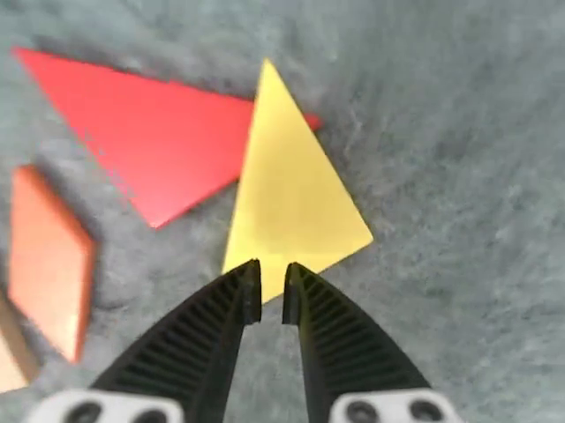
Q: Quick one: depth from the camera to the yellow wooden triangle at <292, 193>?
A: The depth is 5.5 in.
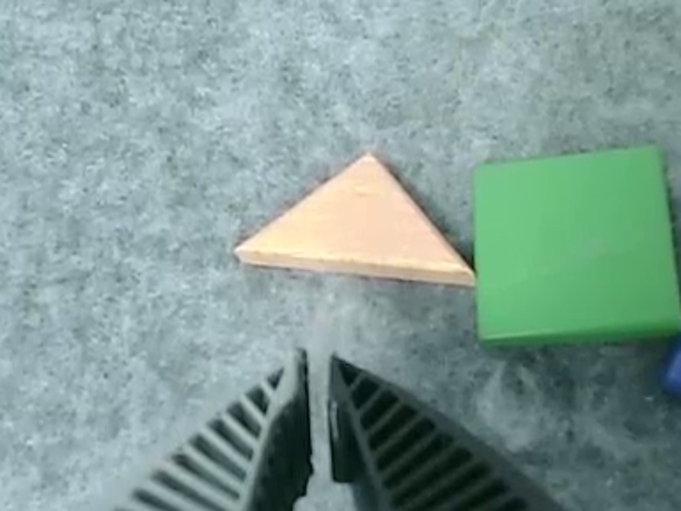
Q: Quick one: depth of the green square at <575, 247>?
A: The depth is 5.9 in.
